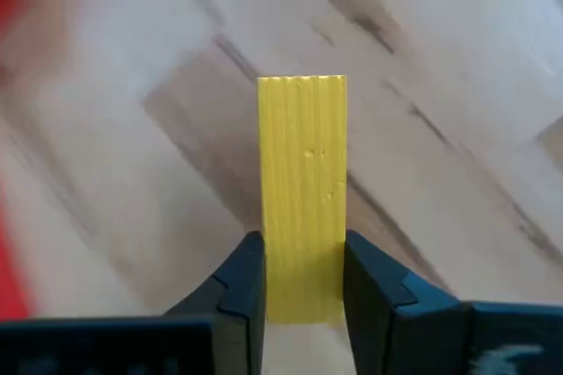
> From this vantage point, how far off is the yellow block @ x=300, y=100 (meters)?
Approx. 0.088 meters.
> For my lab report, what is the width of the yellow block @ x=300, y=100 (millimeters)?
Approx. 22 millimeters.
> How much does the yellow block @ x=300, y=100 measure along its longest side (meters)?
Approx. 0.066 meters.
